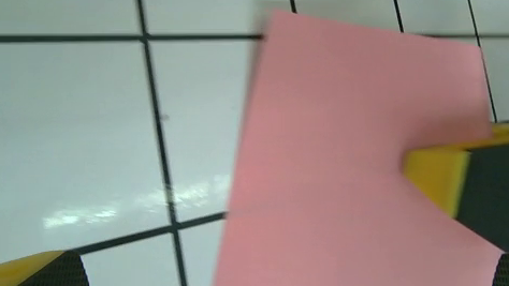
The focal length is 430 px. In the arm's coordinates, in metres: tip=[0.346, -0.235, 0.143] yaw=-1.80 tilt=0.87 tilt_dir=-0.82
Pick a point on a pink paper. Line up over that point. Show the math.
Pink paper: pixel (342, 265)
Going straight down, the gripper lands at: (135, 240)
Error right in the picture ≈ 0.114 m
Error up in the picture ≈ -0.017 m
Picture right, in the arm's axes = (cos(yaw), sin(yaw)) = (cos(-1.80), sin(-1.80)) = (-0.227, -0.974)
Picture up, in the arm's axes = (-sin(yaw), cos(yaw)) = (0.974, -0.227)
Move = error right × picture right + error up × picture up = 0.114 × (-0.227, -0.974) + (-0.017) × (0.974, -0.227) = (-0.042, -0.107) m
Goal = tip + move = (0.346, -0.235) + (-0.042, -0.107) = (0.304, -0.342) m
Length of the move = √((-0.042)² + (-0.107)²) = 0.115 m
Lined up already (within 0.02 m)? 0.115 ≥ 0.02, so no
